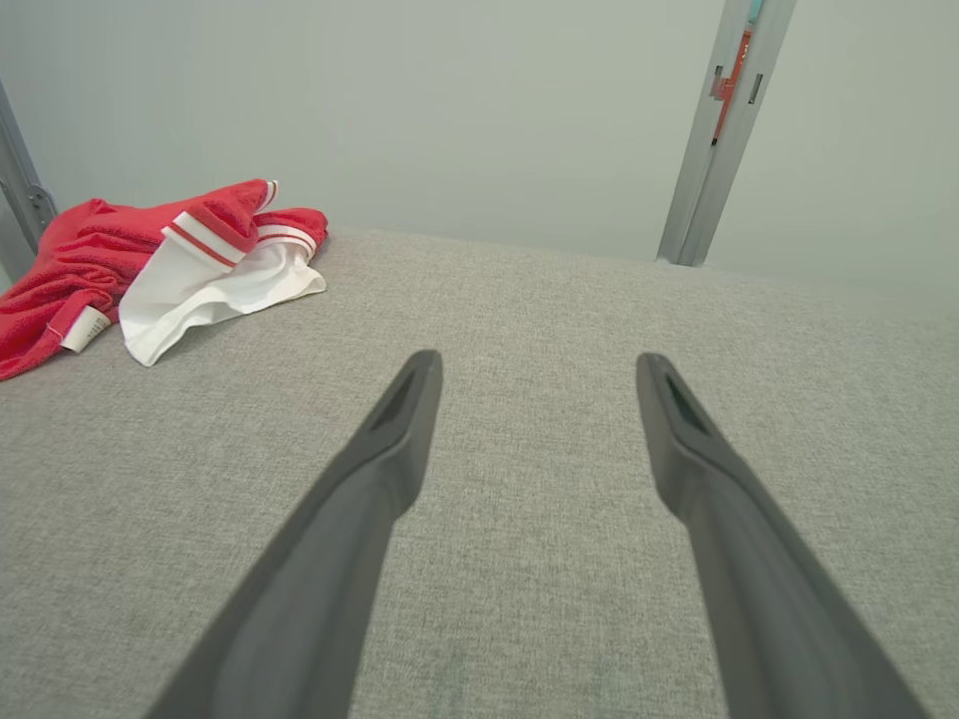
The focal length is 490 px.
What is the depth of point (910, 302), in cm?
42.4
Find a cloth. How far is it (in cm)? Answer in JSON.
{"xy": [191, 290], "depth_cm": 28.2}
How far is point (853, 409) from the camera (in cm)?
27.6
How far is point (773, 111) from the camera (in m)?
0.615
